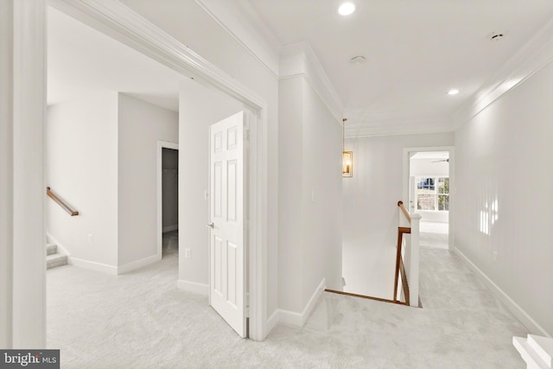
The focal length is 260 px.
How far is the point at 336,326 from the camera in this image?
2420mm

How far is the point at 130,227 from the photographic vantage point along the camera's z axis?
4.03 meters

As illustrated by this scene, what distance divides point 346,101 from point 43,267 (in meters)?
4.15

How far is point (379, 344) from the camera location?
2.16 meters

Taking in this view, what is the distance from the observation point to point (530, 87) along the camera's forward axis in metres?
2.49

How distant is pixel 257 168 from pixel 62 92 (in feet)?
12.1

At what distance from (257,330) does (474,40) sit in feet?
10.4

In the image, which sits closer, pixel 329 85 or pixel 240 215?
pixel 240 215

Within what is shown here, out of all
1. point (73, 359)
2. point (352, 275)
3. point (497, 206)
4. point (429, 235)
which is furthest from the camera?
point (429, 235)

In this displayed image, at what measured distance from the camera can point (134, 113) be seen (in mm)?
4070

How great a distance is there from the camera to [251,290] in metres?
2.22

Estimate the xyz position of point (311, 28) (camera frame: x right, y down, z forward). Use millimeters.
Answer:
(290, -1298, 2174)

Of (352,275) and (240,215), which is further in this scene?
(352,275)

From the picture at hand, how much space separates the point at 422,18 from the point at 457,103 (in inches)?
111

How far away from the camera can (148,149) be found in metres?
4.31

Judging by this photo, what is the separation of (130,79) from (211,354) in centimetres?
328

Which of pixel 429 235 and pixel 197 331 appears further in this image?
pixel 429 235

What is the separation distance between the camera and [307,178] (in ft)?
8.61

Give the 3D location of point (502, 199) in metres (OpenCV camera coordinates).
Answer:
(2.63, 0.17, 3.05)

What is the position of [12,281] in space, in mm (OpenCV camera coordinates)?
(-776, 285, 770)

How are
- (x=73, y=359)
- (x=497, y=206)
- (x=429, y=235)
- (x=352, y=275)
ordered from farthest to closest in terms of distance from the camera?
(x=429, y=235)
(x=352, y=275)
(x=497, y=206)
(x=73, y=359)

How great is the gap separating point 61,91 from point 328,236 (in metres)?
4.43

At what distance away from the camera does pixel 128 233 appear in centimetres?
398
